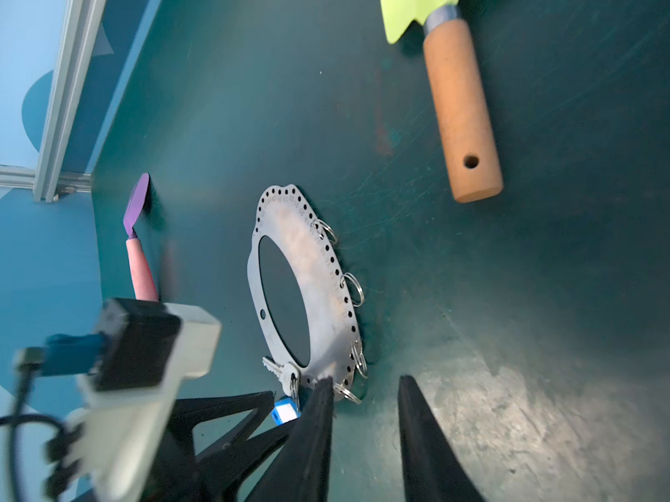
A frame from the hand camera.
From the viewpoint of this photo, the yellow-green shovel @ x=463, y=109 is 11.8 centimetres away.
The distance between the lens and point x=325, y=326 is 21.9 centimetres.
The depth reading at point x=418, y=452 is 6.8 centimetres.
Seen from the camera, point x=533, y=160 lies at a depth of 12.0 centimetres.
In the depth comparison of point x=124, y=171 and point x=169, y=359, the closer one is point x=169, y=359.
